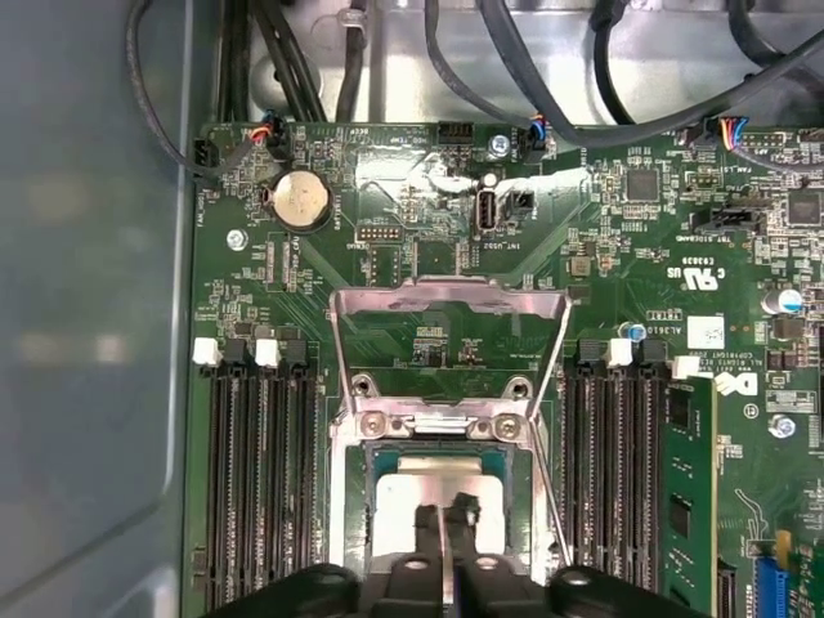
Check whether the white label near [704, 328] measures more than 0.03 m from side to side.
No.

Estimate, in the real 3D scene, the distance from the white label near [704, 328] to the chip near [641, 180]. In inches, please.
Around 2.3 in.

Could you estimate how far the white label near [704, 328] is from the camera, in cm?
Around 18.3 cm.

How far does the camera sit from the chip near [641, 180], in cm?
Around 18.6 cm.

